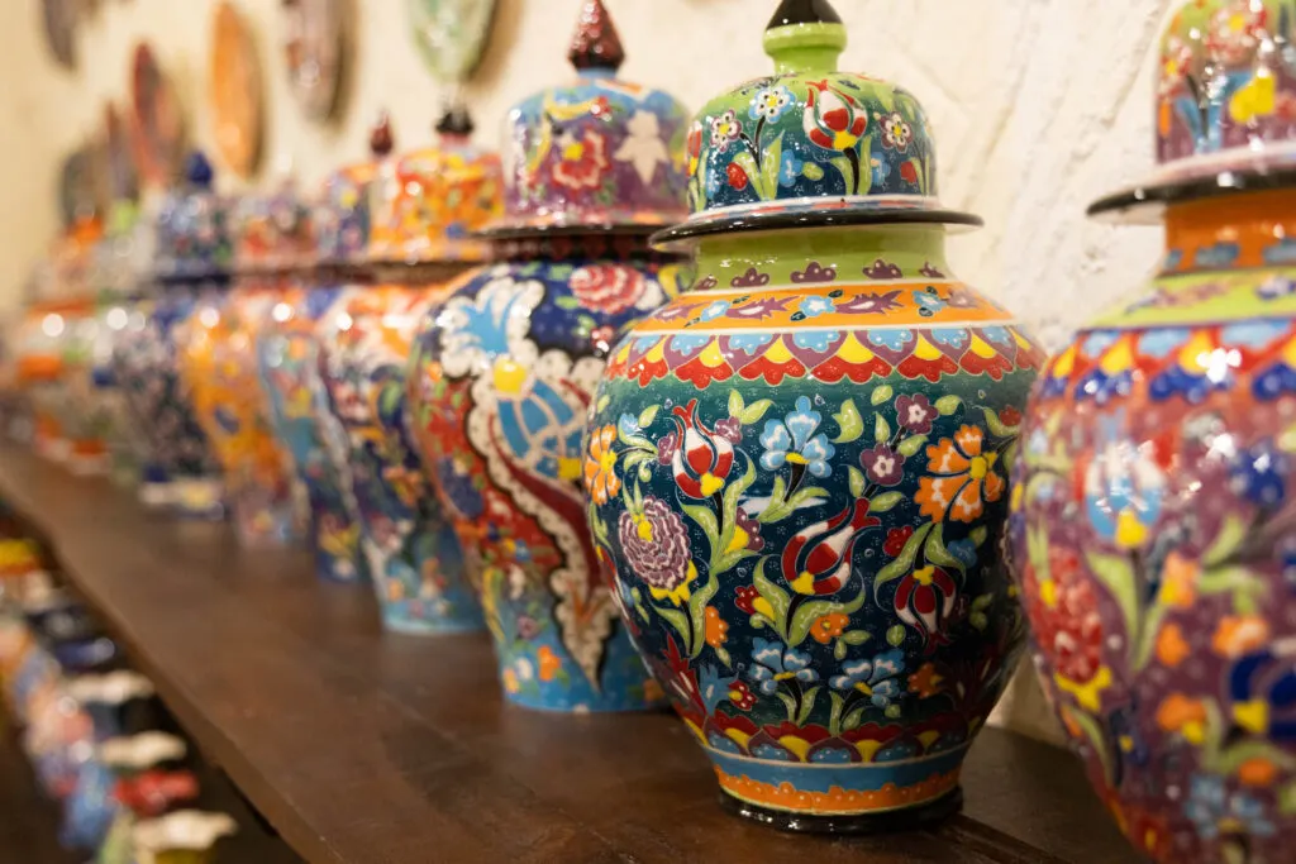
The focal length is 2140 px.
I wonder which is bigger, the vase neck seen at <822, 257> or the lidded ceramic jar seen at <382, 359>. The lidded ceramic jar.
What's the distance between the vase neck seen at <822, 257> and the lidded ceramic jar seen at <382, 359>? About 14.0 in.
